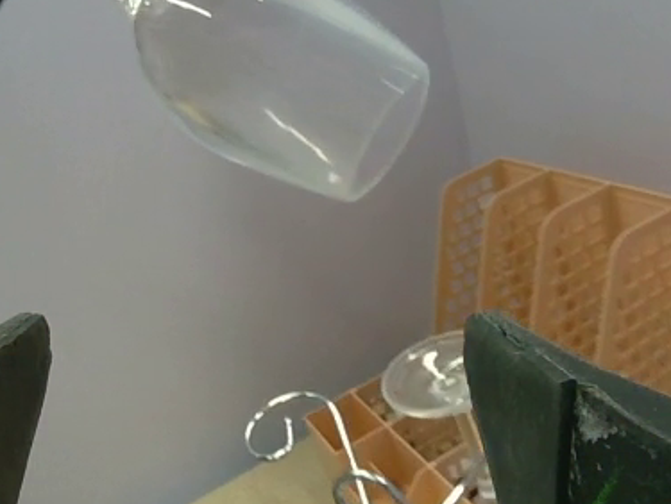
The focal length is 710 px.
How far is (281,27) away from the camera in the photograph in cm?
22.7

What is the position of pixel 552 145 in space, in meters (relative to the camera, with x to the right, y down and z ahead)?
(0.246, -0.122, 0.834)

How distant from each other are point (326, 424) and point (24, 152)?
17.62 inches

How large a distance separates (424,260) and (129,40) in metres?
0.482

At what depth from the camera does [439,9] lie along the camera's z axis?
2.918 feet

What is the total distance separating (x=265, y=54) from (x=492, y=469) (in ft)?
0.486

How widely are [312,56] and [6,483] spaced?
161mm

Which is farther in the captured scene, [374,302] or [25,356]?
[374,302]

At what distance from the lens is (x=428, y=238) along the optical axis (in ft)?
3.185

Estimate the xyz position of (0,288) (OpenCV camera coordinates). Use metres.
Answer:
(-0.362, 0.040, 0.727)

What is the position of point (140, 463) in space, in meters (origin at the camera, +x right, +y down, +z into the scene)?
(-0.244, 0.265, 0.855)

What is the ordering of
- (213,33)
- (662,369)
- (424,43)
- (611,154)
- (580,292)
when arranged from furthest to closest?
(424,43) > (611,154) > (580,292) > (662,369) > (213,33)

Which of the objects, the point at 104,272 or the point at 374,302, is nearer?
the point at 104,272

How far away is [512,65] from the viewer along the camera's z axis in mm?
831

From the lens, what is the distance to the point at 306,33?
22.9 cm

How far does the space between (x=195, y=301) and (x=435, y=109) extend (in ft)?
1.287

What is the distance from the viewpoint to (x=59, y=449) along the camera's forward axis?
2.634 feet

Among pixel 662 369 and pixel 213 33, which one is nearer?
pixel 213 33

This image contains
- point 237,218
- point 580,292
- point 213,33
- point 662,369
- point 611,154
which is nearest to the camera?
point 213,33

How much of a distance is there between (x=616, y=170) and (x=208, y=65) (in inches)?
25.23

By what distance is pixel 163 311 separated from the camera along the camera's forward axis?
32.28 inches

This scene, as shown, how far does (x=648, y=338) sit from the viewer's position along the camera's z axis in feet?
2.111

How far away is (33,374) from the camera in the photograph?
0.439 feet
